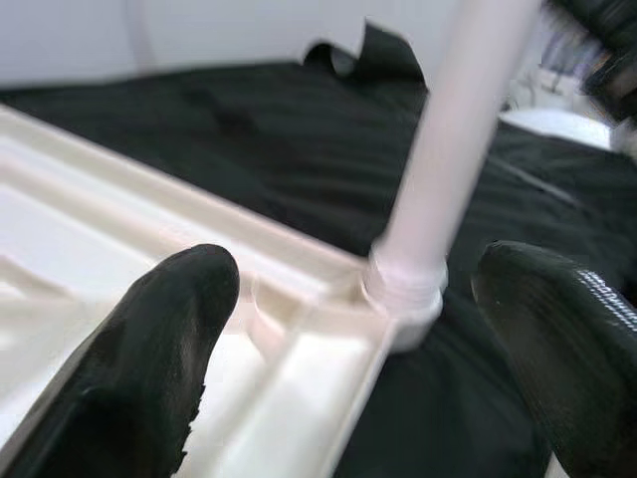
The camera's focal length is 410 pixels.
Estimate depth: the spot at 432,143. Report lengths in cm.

20.4

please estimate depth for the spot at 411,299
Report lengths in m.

0.242

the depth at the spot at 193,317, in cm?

7.4

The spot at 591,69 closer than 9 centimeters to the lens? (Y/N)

N

